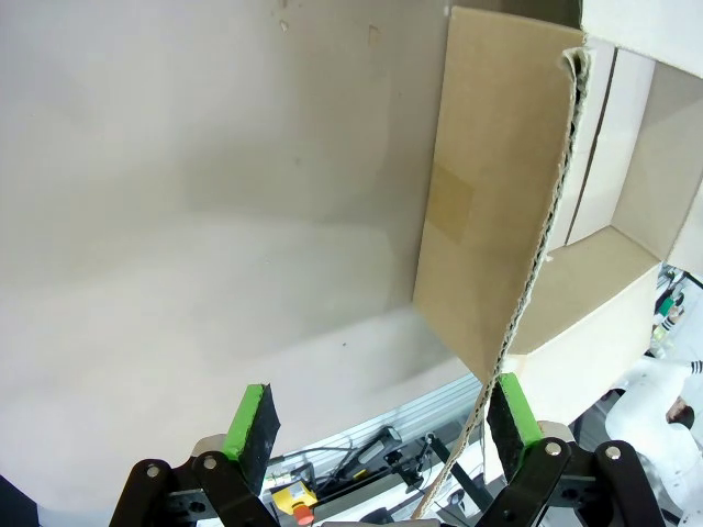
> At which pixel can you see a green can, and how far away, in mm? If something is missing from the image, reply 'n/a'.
n/a
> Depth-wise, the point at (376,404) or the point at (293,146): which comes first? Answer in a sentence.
That would be the point at (293,146).
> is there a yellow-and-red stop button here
Yes.
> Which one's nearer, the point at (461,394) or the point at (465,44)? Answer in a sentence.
The nearer one is the point at (465,44).
